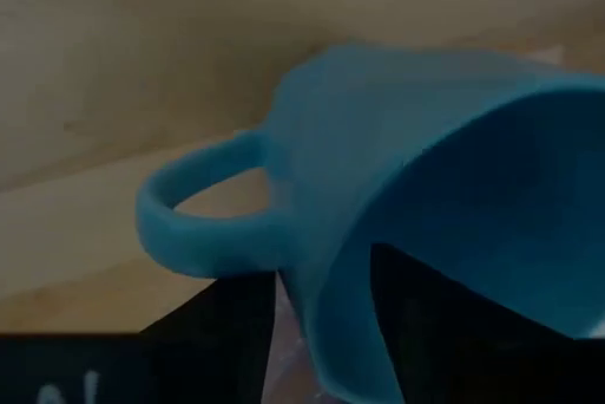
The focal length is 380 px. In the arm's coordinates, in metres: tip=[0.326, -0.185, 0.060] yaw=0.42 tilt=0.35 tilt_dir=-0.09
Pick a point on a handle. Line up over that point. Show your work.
Handle: at (202, 246)
Going straight down, the gripper lands at: (268, 164)
Gap right in the picture ≈ -0.034 m
Gap up in the picture ≈ 0.023 m (measured in the arm's xy plane; from this camera angle, the point appears below the landing spot)
Picture right, in the arm's axes = (cos(yaw), sin(yaw)) = (cos(0.42), sin(0.42)) = (0.913, 0.408)
Picture up, in the arm's axes = (-sin(yaw), cos(yaw)) = (-0.408, 0.913)
Move = gap right * picture right + gap up * picture up = -0.034 * (0.913, 0.408) + 0.023 * (-0.408, 0.913) = (-0.040, 0.007) m
New position = tip + move = (0.326, -0.185) + (-0.040, 0.007) = (0.286, -0.178) m
Length of the move = sqrt((-0.040)^2 + 0.007^2) = 0.041 m
Lined up before the move (within 0.02 m)? 0.041 >= 0.02, so no
